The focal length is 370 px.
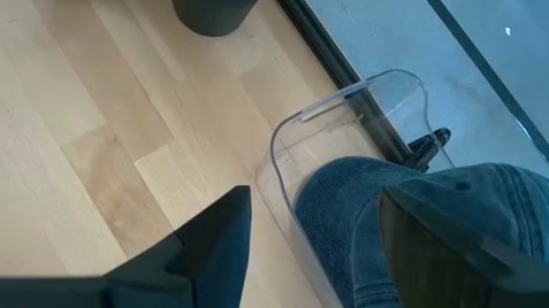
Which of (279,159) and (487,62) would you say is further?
(487,62)

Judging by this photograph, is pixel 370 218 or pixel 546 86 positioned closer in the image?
pixel 370 218

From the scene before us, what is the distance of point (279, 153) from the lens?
1.315ft

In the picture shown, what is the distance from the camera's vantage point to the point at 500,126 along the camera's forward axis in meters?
1.563

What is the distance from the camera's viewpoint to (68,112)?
1.169 ft

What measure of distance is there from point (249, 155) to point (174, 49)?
139 millimetres

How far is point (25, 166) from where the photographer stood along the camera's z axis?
335 mm

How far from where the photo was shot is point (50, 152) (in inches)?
13.51

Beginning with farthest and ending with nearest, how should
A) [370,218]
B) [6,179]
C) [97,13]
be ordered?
[97,13]
[6,179]
[370,218]

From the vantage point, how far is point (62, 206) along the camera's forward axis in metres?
0.334

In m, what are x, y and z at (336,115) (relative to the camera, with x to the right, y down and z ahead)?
(0.072, -0.044, 0.431)

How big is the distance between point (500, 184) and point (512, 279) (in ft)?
0.749

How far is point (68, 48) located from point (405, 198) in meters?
0.382

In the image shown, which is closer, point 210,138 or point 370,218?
point 370,218

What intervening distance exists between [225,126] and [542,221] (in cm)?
28.3

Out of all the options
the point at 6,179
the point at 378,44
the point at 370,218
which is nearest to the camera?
the point at 370,218

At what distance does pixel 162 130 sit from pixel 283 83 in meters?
0.143

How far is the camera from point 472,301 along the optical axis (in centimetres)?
6.1

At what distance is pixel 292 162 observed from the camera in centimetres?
40.1

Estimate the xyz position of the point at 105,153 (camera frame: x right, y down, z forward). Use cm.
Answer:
(-15.9, -0.1, 35.6)

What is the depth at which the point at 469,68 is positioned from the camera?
5.256ft

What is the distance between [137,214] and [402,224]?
30.8cm

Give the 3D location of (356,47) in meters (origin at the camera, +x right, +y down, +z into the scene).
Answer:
(0.324, -0.421, 1.479)
